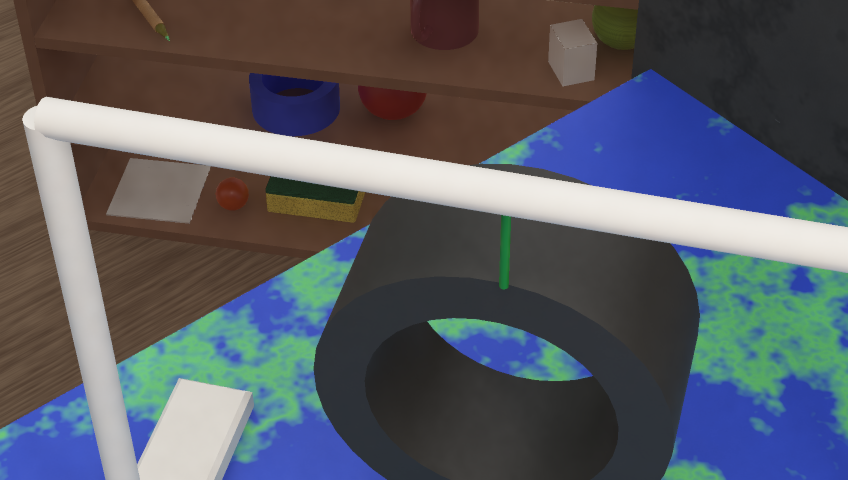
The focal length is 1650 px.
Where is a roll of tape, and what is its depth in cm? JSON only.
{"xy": [479, 408], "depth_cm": 52.8}
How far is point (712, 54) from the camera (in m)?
0.75
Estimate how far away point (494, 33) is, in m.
1.85
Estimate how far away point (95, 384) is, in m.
0.51
